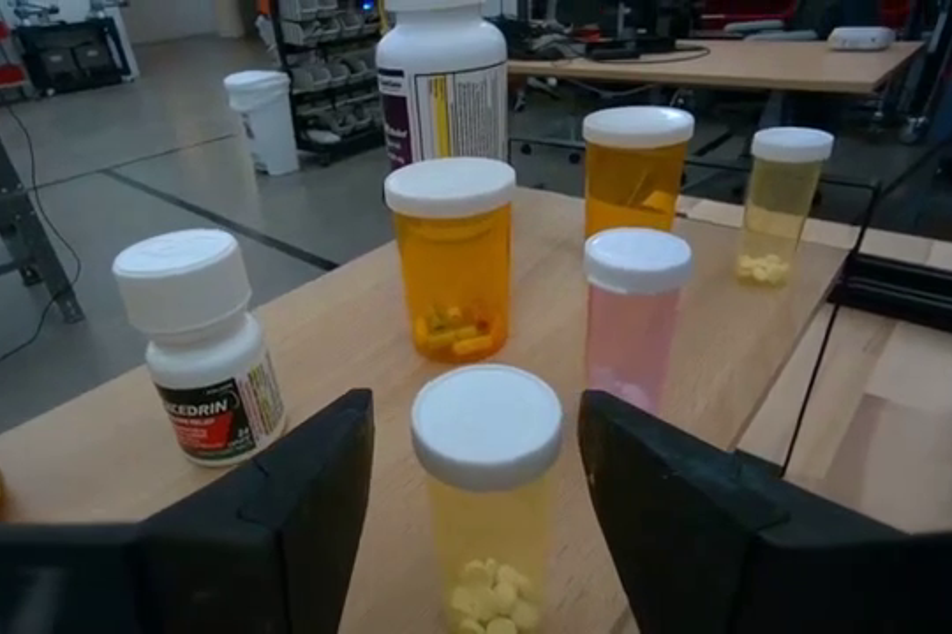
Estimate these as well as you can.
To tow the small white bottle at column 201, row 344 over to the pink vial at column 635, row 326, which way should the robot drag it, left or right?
right
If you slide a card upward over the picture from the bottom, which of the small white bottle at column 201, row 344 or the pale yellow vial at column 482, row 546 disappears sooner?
the pale yellow vial
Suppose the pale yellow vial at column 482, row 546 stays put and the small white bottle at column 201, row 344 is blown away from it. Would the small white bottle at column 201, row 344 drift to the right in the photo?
no
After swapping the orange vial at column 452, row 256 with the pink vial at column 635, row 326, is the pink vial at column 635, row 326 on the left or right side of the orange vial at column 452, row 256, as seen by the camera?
left
